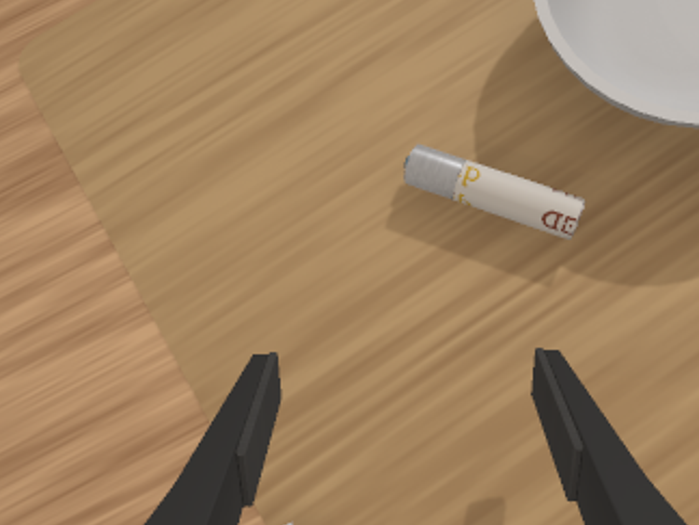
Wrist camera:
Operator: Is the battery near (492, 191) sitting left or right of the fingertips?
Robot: I'm going with right.
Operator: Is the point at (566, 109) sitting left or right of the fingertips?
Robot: I'm going with right.
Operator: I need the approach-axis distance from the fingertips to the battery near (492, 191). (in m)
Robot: About 0.035 m, forward only.
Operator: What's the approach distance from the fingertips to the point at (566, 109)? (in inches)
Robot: Around 2.3 in forward.
